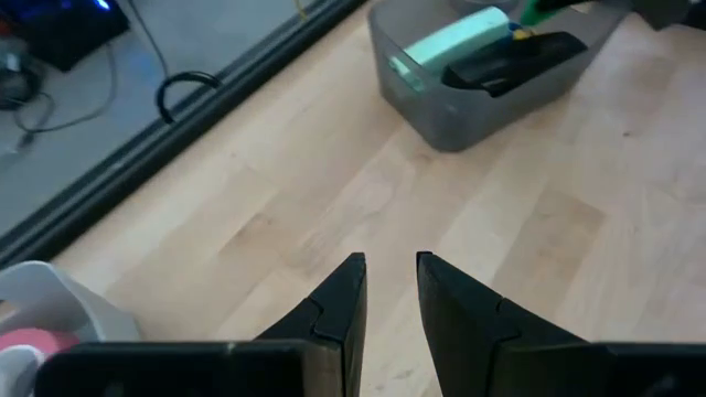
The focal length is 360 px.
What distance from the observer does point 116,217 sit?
1.043 feet

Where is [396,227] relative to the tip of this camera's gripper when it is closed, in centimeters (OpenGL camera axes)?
(2.3, -0.2, -18.2)

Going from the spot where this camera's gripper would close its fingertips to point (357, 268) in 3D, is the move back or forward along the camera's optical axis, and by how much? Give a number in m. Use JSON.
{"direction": "back", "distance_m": 0.018}

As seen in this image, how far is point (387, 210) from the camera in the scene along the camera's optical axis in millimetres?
300

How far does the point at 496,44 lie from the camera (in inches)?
12.52

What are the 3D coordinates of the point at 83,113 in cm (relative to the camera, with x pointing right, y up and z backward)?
(-128.8, 42.2, -167.0)

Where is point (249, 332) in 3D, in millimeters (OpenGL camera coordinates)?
(-77, -94, -258)

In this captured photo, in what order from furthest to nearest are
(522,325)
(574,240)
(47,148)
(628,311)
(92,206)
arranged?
(47,148) > (92,206) > (574,240) > (628,311) > (522,325)

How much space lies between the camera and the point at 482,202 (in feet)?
0.973

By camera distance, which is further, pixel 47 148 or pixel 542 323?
pixel 47 148

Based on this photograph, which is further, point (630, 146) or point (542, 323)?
point (630, 146)

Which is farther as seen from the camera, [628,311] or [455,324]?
[628,311]

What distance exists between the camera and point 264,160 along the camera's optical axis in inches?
13.30

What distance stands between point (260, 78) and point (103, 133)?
1591 mm

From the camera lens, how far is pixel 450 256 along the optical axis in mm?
275

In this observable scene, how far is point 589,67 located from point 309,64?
29.8 cm

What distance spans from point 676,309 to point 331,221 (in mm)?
253

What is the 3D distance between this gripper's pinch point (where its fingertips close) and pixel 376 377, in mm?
159

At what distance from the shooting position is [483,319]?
65 millimetres

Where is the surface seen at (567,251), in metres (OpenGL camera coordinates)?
(0.160, -0.038, -0.269)

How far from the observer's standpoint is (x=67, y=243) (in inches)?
12.00

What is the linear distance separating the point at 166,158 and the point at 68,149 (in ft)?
5.374

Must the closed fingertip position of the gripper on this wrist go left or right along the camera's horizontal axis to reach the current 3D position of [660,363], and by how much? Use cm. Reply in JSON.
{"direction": "right", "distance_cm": 2.0}

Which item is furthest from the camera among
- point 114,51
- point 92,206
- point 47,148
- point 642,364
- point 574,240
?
point 114,51

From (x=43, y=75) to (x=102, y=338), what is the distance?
2319mm

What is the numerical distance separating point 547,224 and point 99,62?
7.549 feet

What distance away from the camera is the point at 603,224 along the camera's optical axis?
27.8 cm
